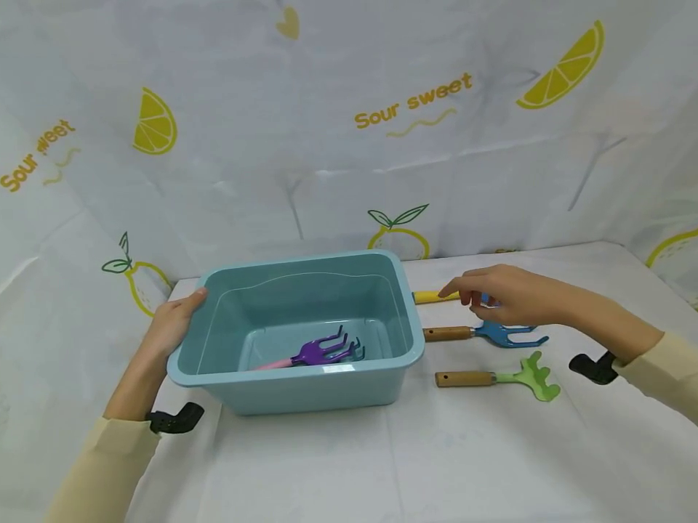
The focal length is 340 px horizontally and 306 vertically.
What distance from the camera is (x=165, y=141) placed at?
0.53 metres

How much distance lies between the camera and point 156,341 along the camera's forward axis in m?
0.42

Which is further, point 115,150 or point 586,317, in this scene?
point 115,150

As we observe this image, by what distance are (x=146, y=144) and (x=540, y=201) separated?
0.71 metres

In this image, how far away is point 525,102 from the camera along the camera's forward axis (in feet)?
1.70

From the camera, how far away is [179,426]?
0.41 m

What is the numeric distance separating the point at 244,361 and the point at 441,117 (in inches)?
21.57

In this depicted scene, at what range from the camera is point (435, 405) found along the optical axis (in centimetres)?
51.4

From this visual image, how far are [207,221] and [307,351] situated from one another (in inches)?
13.66

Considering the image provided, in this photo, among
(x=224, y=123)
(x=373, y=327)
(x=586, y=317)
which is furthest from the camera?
(x=373, y=327)

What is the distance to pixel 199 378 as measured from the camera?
41.3cm

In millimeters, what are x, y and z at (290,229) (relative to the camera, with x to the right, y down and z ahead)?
(-120, -73, 685)

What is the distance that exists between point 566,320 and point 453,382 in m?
0.21

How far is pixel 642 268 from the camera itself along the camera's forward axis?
0.66 meters

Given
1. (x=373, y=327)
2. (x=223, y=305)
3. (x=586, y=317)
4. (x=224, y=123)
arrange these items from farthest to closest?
(x=373, y=327) > (x=223, y=305) > (x=224, y=123) > (x=586, y=317)

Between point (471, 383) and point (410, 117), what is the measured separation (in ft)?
1.47

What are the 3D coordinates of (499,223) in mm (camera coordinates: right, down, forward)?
(302, -85, 704)

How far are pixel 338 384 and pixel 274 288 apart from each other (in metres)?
0.22

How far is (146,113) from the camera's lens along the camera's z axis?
49.7cm

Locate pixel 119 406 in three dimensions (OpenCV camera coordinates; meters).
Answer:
(-0.260, 0.183, 0.370)

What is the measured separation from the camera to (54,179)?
1.676 ft
